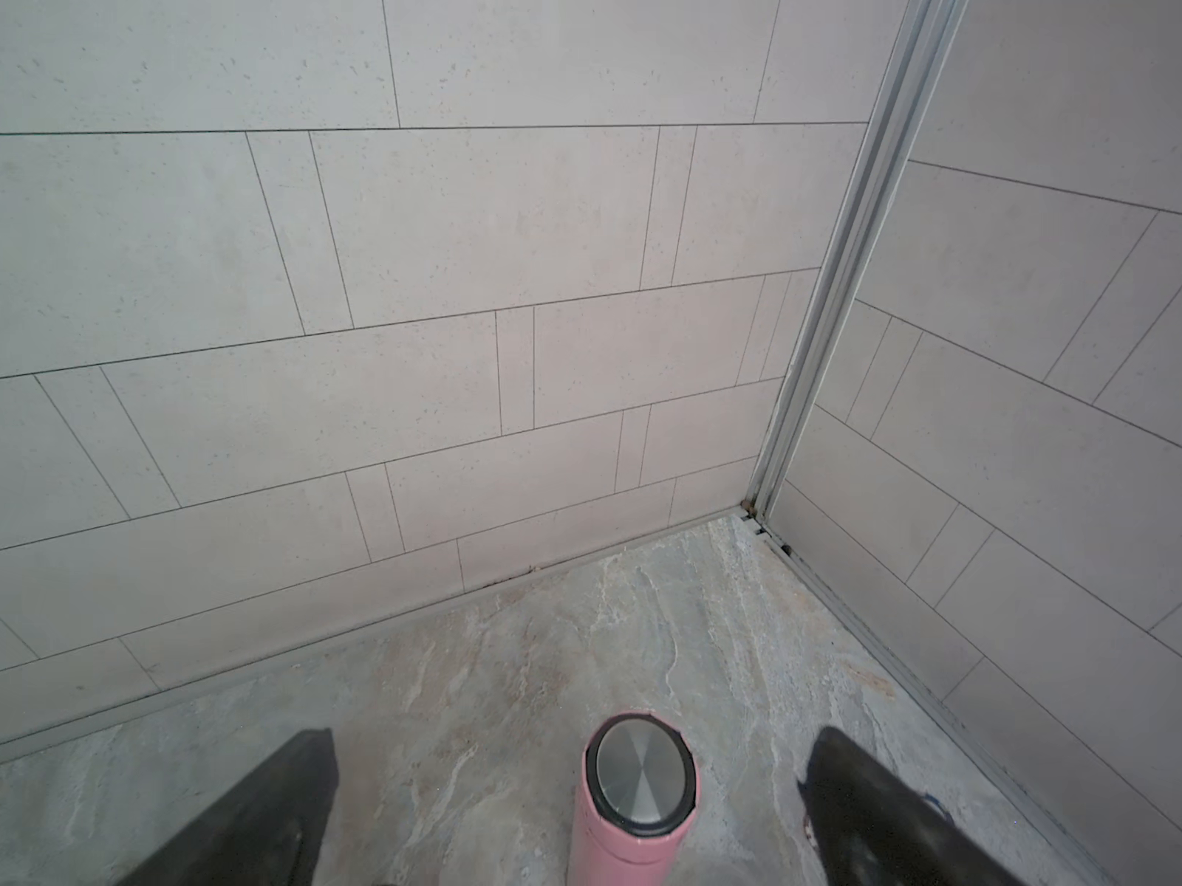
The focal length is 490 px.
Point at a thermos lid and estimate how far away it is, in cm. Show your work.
Pixel: (641, 777)
Edges: (586, 775), (694, 775)
Apparent size = 694 - 586 = 108 px
Real size ≈ 5.7 cm
Distance = focal length × real size / apparent size = 490 × 5.7 / 108 = 25.9 cm
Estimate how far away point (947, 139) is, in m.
0.450
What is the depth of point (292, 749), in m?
0.083
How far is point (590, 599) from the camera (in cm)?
60.8
